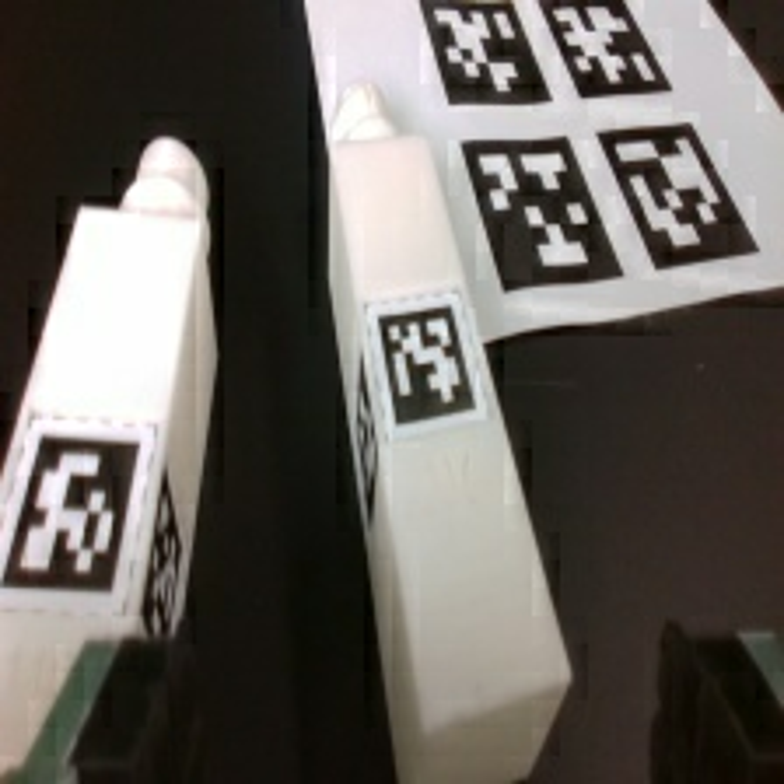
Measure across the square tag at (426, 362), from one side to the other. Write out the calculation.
True size ≈ 2.5 cm
Edges: (375, 373), (474, 352)
Size in pixels = √((474 − 375)² + (373 − 352)²) = 101 px
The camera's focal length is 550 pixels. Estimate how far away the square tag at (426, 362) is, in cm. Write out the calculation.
Distance from the camera = focal length × true size ÷ size in pixels = 550 × 2.5 ÷ 101 = 13.6 cm
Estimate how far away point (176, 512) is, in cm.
13.1
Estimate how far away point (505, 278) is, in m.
0.193
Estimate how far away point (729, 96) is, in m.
0.259
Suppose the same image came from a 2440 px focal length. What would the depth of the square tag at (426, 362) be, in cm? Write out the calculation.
Distance from the camera = focal length × true size ÷ size in pixels = 2440 × 2.5 ÷ 101 = 60.4 cm
